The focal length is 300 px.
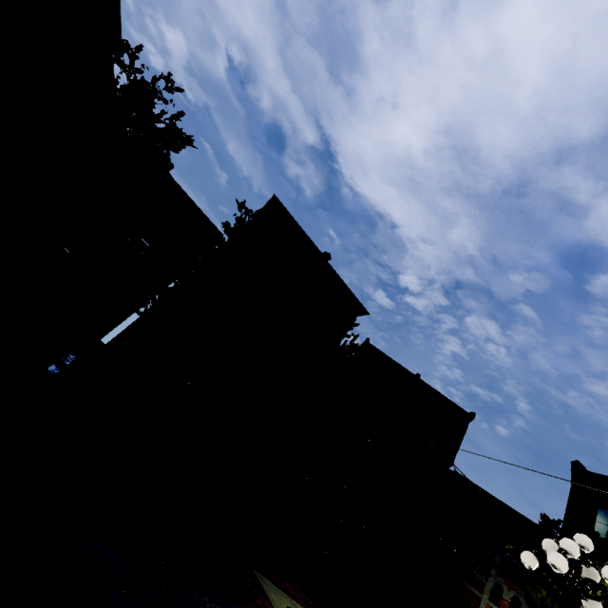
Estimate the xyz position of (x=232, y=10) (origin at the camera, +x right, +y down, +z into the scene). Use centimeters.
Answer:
(-1882, -7688, 7975)

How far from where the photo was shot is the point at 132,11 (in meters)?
73.8

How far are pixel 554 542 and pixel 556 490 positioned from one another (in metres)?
106

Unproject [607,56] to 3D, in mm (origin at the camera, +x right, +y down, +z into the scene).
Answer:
(79438, -64769, 79562)

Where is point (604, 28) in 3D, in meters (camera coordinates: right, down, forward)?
(77.27, -70.92, 78.12)

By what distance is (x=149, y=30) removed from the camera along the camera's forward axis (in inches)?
3000

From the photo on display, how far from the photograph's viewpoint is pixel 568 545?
4660 mm

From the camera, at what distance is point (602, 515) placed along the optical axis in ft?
64.9

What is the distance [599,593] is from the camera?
14719 millimetres

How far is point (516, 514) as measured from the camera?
2050 centimetres

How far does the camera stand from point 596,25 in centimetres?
7838

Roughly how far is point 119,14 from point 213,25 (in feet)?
271

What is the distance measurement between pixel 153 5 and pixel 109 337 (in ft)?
273

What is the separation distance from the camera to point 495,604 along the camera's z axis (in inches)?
714

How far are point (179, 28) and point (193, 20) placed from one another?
4.34 metres

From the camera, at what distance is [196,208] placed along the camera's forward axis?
18.9 meters
